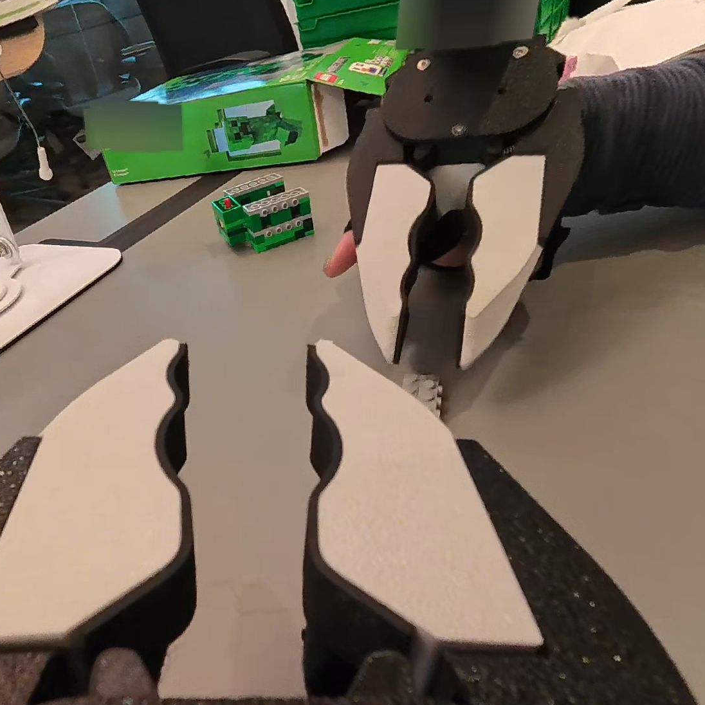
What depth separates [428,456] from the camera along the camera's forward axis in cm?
9.4

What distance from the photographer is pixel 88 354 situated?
0.31 metres

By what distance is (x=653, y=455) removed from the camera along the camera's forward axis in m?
0.21

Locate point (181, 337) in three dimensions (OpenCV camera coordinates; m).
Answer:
(-0.111, -0.009, 0.311)

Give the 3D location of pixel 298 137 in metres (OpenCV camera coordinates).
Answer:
(-0.063, -0.215, 0.538)

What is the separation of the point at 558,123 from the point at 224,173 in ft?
1.38

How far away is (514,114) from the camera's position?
0.24 meters

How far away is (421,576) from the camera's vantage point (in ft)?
0.23

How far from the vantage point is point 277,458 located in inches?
8.77

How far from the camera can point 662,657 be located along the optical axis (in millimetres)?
68

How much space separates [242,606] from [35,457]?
0.12m

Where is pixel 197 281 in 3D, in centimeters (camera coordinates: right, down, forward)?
(-11.9, -5.1, 37.2)

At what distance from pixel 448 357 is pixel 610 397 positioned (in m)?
0.07

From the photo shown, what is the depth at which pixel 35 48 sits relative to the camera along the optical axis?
380 millimetres

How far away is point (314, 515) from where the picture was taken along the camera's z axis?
0.08 m
